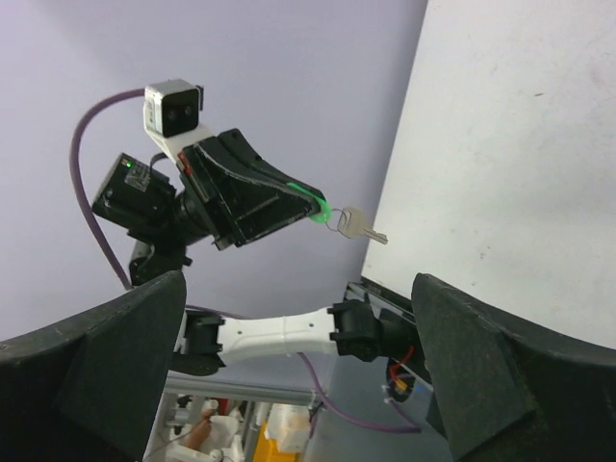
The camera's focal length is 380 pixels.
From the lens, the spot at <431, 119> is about 76.9 cm away.
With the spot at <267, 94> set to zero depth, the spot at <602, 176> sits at -43.8 cm.
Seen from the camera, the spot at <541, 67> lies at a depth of 52.7 cm.
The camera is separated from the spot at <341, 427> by 83.8 cm.
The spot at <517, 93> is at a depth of 56.0 cm.
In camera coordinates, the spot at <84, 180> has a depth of 76.2 cm.
